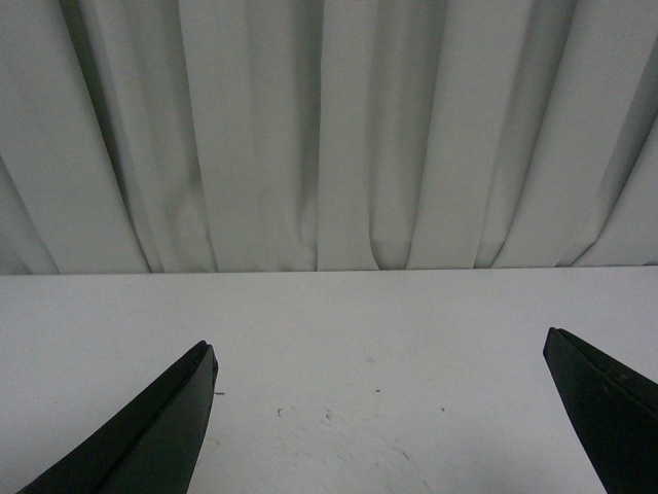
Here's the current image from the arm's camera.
[request] How much is the distance from the surface at (313, 98) to the surface at (319, 238)? Answer in millimeters. Number only.
[reply] 180
[request] please estimate depth for the surface at (302, 223)
Answer in millimeters. Number only.
[reply] 546
[request] Find the grey curtain and give the pixel. (Use 'none' if it's out of view.)
[reply] (339, 134)
